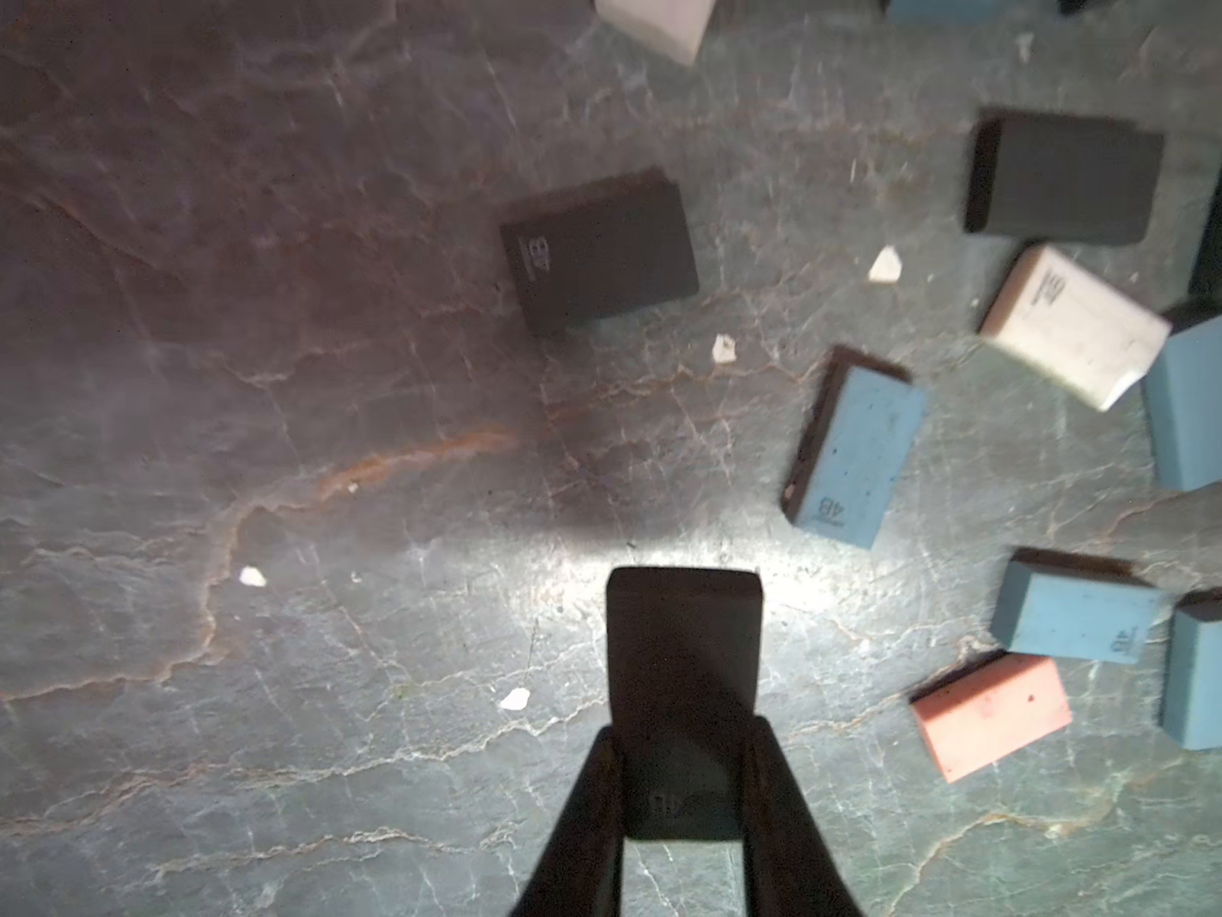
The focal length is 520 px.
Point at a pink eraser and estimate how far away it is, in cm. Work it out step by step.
Pixel: (1005, 704)
Opposite edges: (928, 744), (1059, 678)
Span in pixels = sqrt((1059 - 928)^2 + (744 - 678)^2) = 147 px
Physical span ≈ 4.5 cm
Depth = focal length * physical span / span in pixels = 520 * 4.5 / 147 = 15.9 cm
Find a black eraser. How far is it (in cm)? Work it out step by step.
Pixel: (1066, 173)
Opposite edges: (972, 170), (1155, 186)
Span in pixels = sqrt((1155 - 972)^2 + (186 - 170)^2) = 184 px
Physical span ≈ 4.6 cm
Depth = focal length * physical span / span in pixels = 520 * 4.6 / 184 = 13.0 cm
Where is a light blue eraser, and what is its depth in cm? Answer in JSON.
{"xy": [1219, 632], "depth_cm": 16.2}
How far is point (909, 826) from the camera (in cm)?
17.9
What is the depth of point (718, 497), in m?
0.15
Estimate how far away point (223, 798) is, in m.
0.16
